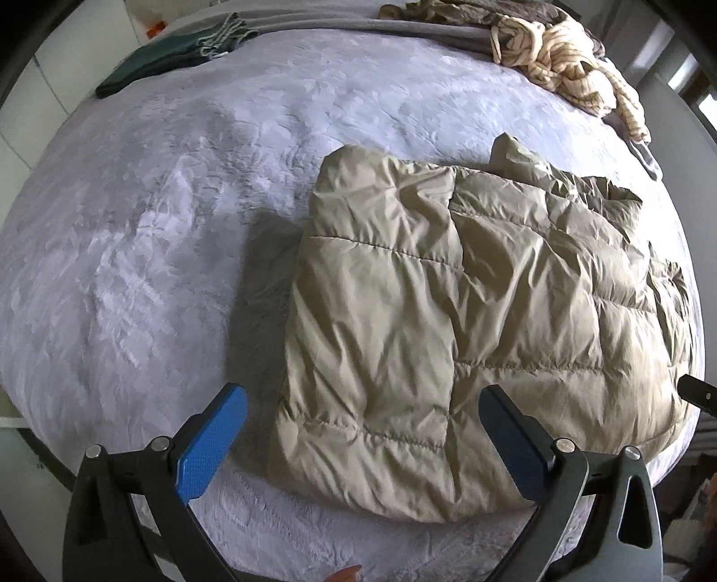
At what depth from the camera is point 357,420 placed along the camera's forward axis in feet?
0.528

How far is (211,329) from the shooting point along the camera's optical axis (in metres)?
0.213

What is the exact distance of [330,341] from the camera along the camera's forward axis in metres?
0.168

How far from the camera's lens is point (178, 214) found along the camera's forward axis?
9.18 inches

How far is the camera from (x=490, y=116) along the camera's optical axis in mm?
324

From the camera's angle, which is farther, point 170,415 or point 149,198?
point 149,198

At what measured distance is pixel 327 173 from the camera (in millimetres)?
198

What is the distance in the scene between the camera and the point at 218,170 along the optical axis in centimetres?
25.1

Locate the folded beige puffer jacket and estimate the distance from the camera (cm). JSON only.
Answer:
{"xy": [471, 323], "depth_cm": 16.8}

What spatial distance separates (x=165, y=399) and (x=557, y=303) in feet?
1.049

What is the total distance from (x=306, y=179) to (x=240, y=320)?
15.3 cm

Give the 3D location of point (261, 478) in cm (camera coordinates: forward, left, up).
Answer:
(18.0, 7.9, -14.2)

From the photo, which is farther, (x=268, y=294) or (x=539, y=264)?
(x=268, y=294)

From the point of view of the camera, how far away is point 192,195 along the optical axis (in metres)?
0.239

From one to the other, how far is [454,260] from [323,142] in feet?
0.678

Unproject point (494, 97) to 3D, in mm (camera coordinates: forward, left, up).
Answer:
(347, -239, 366)

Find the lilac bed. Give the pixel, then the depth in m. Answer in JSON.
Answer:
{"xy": [157, 224], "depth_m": 0.226}

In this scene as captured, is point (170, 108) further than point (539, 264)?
Yes

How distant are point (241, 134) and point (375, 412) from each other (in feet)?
1.079
